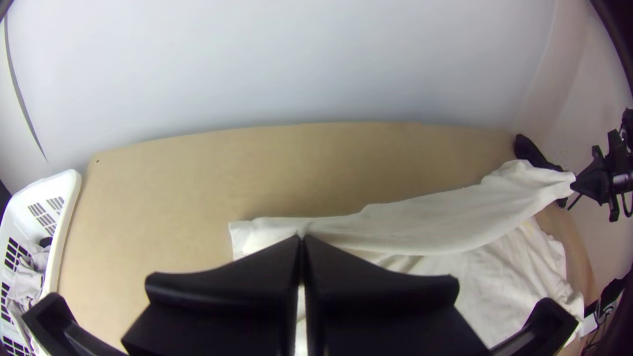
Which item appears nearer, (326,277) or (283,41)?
(326,277)

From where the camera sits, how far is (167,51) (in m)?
0.313

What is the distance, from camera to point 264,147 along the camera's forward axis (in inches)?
13.26

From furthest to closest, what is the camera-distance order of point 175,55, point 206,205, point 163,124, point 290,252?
point 163,124, point 175,55, point 206,205, point 290,252

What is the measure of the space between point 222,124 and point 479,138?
2.112 feet

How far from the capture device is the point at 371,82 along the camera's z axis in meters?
0.463

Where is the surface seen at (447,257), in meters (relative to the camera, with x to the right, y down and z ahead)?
(0.178, 0.091, 0.224)

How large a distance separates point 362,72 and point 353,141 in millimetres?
189

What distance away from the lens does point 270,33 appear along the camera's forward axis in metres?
0.345

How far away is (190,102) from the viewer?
15.96 inches

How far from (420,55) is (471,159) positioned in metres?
0.267

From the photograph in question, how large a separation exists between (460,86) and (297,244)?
2.310 ft

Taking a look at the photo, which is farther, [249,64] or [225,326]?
[249,64]

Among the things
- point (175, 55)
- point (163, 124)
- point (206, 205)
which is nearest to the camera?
point (206, 205)

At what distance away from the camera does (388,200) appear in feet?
0.951

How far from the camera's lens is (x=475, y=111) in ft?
1.954

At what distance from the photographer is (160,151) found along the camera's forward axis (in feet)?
1.031

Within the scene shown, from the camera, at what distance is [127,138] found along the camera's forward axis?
41.4 centimetres

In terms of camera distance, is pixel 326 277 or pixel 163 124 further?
pixel 163 124

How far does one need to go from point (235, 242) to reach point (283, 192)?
0.090 meters

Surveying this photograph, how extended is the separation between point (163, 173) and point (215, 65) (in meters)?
0.224

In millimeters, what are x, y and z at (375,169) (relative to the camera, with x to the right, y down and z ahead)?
(112, -20, 329)

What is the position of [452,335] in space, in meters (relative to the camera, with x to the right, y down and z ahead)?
(0.030, 0.030, 0.030)
